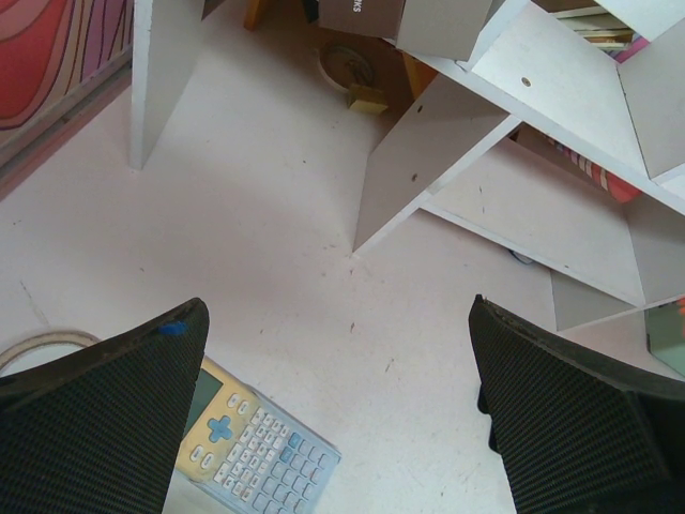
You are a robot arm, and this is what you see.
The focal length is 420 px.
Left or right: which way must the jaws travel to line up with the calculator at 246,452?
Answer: Left
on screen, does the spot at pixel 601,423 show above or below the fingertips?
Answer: Below
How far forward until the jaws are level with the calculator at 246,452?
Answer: 1.2cm
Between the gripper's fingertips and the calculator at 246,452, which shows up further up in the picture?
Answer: The gripper's fingertips
